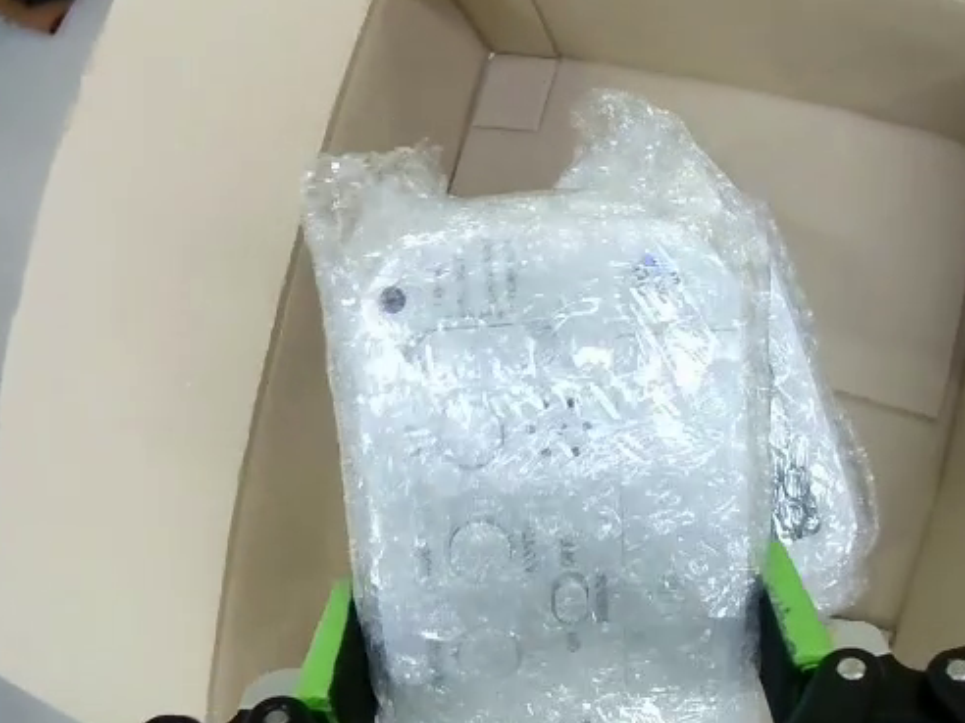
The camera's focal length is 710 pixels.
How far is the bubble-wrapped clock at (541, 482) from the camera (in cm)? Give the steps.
True span ≈ 7.4 cm
Endpoints: (345, 499), (765, 463)
Span in pixels = √((765 − 345)² + (499 − 463)²) = 422 px
Depth = focal length × true span ÷ span in pixels = 710 × 7.4 ÷ 422 = 12.5 cm
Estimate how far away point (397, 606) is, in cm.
12.0
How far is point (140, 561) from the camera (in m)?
0.240
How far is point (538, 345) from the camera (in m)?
0.114
